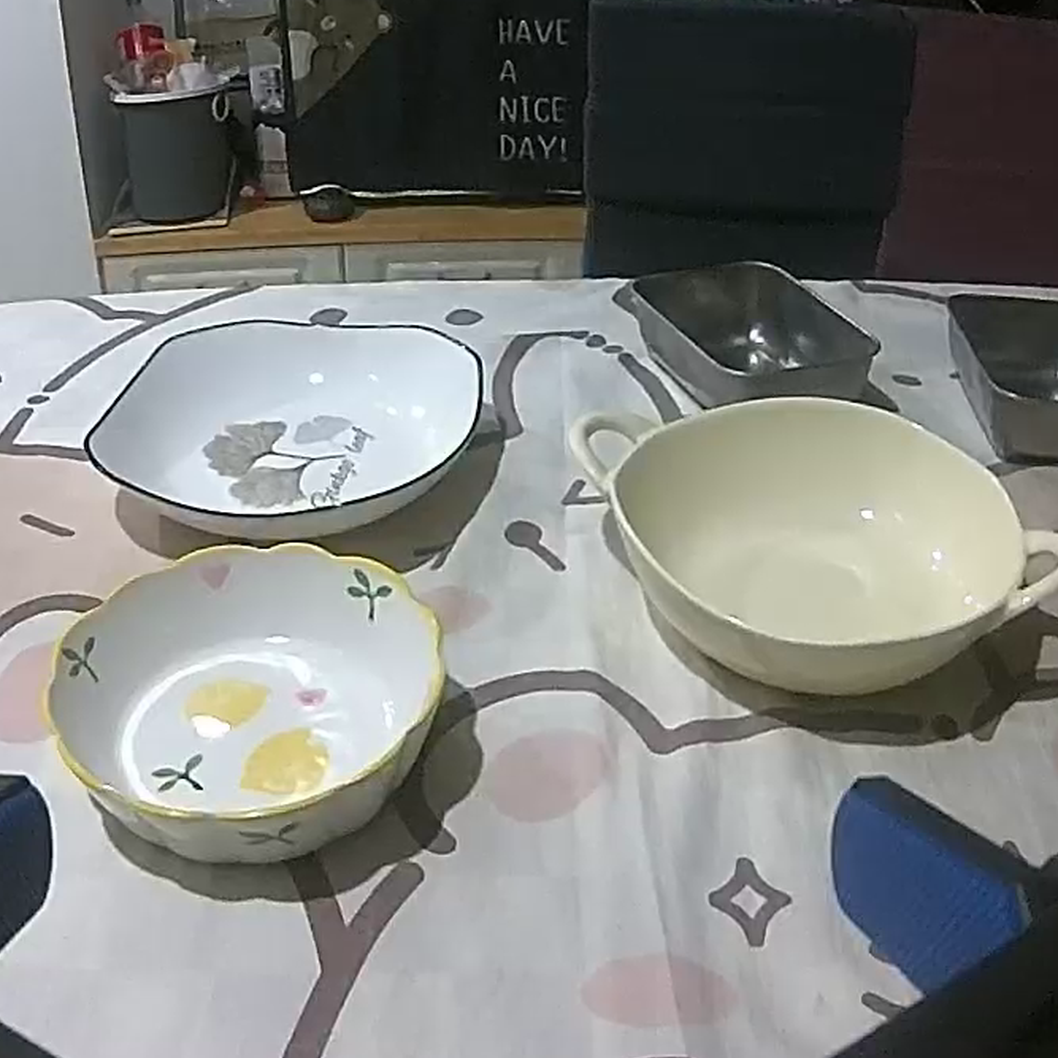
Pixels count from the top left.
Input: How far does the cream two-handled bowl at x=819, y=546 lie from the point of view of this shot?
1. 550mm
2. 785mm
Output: 1. 550mm
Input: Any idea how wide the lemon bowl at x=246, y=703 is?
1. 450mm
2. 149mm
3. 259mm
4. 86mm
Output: 2. 149mm
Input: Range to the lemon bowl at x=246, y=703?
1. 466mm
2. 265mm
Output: 1. 466mm
